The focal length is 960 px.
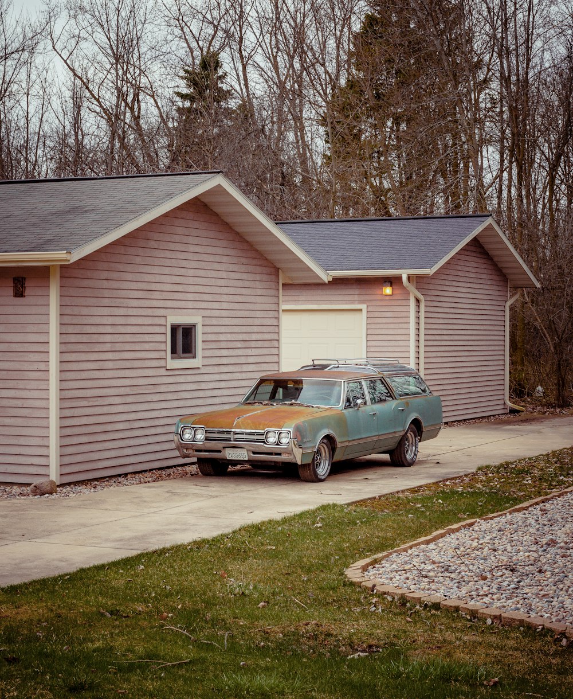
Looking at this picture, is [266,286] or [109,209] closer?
[109,209]

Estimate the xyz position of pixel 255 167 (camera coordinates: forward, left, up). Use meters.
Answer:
(34.16, 1.11, 6.50)

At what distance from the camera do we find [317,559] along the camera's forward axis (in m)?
7.95

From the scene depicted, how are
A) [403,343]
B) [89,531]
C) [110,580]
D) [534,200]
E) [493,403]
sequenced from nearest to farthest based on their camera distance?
[110,580] < [89,531] < [403,343] < [493,403] < [534,200]

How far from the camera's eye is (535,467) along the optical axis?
45.7 ft

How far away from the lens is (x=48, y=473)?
1216 cm

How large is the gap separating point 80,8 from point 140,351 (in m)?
24.6

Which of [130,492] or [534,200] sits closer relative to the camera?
[130,492]

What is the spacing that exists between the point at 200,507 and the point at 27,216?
515cm

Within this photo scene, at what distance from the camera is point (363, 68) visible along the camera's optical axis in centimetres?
3350

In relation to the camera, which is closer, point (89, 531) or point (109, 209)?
point (89, 531)

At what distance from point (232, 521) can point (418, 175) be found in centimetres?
2470

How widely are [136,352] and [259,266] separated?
3659 millimetres

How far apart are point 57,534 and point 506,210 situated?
23.3m

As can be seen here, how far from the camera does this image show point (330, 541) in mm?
8586

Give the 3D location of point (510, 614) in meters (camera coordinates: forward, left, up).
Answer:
(6.16, -1.44, -1.71)

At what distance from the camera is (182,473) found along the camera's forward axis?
46.1 feet

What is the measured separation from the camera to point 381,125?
111 feet

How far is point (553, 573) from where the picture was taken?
7.20 m

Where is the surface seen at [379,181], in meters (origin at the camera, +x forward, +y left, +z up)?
(33.84, -3.29, 5.94)

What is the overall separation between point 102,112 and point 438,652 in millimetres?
31581

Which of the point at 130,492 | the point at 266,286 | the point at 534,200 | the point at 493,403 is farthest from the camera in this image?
the point at 534,200

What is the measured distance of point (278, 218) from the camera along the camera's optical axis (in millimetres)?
34469
